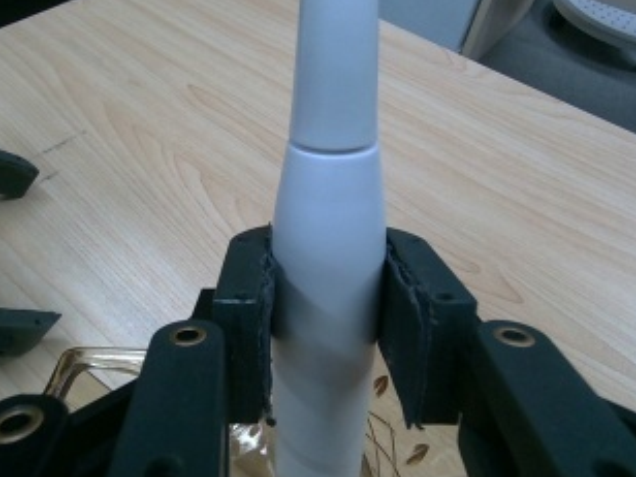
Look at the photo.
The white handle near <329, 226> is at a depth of 8.7 cm.
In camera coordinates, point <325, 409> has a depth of 10.1 cm.
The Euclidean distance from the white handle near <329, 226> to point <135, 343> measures 14.9 cm.
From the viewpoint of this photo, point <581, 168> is 30.1 cm away.
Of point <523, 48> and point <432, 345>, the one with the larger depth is point <523, 48>.
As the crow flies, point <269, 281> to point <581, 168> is 28.3 cm.
